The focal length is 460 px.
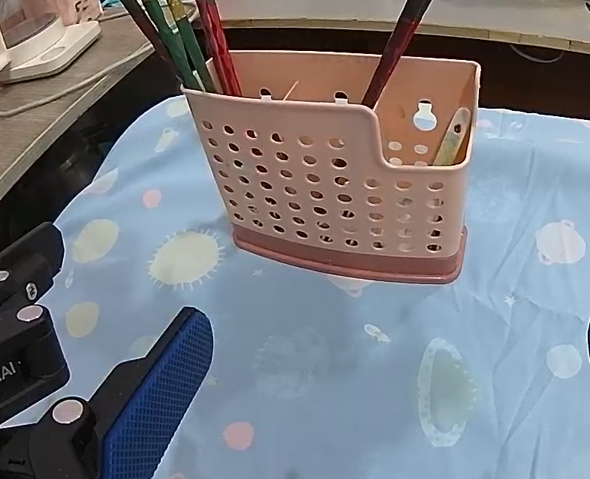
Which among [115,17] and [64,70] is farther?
[115,17]

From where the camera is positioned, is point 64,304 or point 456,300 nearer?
point 456,300

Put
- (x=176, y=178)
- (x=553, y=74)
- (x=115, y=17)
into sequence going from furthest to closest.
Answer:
(x=115, y=17)
(x=553, y=74)
(x=176, y=178)

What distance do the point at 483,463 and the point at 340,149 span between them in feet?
0.666

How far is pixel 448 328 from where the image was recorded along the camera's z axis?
297 mm

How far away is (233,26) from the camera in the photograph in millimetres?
688

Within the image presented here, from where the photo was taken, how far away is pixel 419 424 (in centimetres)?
25.9

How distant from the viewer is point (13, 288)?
11.2cm

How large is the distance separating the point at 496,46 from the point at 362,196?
1.694 ft

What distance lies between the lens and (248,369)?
0.309 m

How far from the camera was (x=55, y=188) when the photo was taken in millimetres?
655

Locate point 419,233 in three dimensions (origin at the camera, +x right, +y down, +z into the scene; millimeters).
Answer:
(82, -3, 300)

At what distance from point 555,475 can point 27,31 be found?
2.620 feet

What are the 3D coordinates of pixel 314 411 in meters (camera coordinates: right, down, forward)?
(0.008, 0.108, 0.279)

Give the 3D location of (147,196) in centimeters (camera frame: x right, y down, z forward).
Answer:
(-14.8, -3.8, 44.6)

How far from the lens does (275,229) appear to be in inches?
13.85

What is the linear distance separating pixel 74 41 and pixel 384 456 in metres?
0.650

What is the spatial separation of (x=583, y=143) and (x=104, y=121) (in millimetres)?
696

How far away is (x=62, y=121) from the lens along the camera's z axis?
1.593 feet

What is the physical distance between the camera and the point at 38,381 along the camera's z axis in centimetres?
10.2

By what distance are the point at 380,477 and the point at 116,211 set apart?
339mm

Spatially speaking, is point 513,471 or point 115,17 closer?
point 513,471

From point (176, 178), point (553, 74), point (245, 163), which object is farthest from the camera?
point (553, 74)
